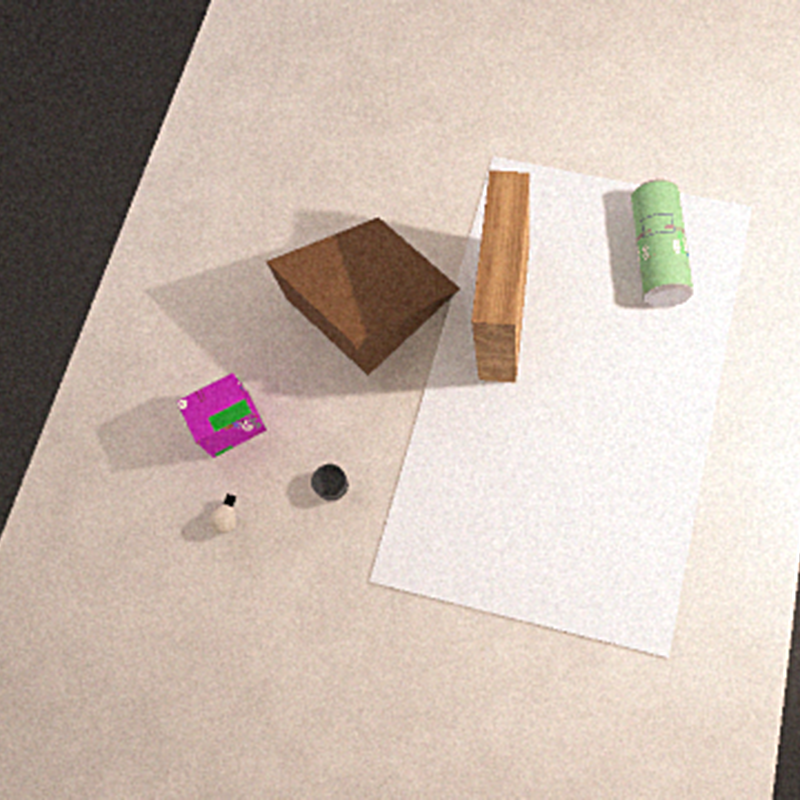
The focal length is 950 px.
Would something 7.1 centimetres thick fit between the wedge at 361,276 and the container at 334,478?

yes

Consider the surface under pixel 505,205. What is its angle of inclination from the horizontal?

0°

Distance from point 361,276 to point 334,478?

21.7 centimetres

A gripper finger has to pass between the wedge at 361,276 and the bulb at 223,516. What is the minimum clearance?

18.7 centimetres

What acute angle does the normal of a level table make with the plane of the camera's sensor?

69°

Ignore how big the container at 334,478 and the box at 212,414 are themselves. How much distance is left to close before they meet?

7.8 centimetres

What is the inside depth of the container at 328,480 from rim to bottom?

1.8 centimetres

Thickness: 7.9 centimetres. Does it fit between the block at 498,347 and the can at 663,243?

yes

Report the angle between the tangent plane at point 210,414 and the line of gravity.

90°

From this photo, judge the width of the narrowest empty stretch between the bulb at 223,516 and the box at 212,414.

4.8 centimetres

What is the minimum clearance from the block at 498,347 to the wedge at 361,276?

3.1 centimetres

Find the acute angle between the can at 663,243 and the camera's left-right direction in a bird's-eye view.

88°

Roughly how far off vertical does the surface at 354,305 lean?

58°

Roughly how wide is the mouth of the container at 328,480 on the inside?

3.4 centimetres

